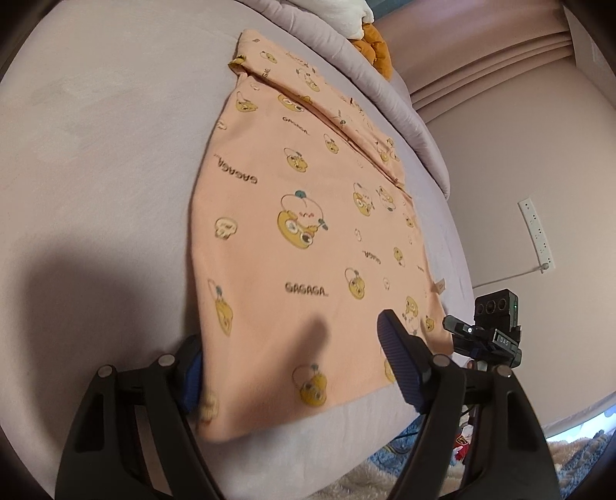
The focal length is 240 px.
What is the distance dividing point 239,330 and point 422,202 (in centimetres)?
52.2

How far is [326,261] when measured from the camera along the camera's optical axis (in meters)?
0.18

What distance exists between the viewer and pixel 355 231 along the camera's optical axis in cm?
22.9

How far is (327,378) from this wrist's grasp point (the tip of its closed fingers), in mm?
49

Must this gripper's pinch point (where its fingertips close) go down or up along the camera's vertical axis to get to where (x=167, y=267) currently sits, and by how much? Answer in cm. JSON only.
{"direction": "up", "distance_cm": 2.7}

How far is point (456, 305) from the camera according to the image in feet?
1.50

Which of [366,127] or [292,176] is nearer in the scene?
[292,176]

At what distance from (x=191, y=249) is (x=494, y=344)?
30.2cm

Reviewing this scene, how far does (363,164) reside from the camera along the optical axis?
31.0cm

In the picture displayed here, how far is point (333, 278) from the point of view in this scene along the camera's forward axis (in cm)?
17.8

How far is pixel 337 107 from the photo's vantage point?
317mm

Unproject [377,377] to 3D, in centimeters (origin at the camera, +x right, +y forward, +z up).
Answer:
(5.7, 17.1, -10.4)

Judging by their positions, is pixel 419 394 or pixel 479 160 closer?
pixel 419 394

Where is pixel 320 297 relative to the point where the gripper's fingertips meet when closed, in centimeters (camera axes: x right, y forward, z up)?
(0.9, 3.1, 0.4)

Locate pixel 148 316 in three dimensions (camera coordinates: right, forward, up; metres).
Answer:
(-0.072, 0.086, -0.029)

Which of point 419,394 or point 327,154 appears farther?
point 327,154

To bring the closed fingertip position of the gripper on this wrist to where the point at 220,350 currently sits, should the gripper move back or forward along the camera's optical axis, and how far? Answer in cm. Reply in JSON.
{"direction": "back", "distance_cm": 3.6}

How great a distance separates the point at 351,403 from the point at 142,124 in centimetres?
24.3

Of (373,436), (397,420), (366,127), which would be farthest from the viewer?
(366,127)

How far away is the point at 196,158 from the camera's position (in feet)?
0.44

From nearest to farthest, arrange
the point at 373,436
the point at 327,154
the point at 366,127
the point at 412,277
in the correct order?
the point at 373,436 → the point at 327,154 → the point at 412,277 → the point at 366,127

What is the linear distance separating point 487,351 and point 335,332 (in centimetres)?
22.5

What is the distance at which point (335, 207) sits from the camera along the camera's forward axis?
21.7 centimetres

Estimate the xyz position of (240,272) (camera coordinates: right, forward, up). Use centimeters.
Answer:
(-3.7, 12.5, -1.1)

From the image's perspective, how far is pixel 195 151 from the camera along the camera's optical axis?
133mm

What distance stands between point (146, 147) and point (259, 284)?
11.0 centimetres

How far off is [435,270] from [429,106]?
1495 millimetres
